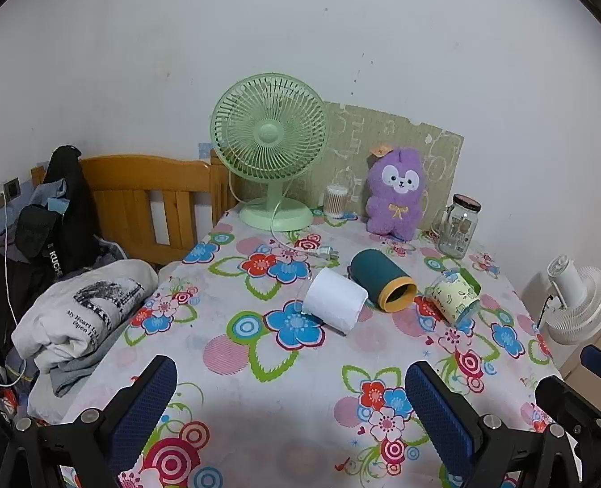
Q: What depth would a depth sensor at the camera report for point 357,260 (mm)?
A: 449
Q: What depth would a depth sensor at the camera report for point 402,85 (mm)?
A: 562
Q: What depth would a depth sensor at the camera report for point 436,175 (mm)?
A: 651
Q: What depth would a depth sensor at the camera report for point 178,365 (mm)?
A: 273
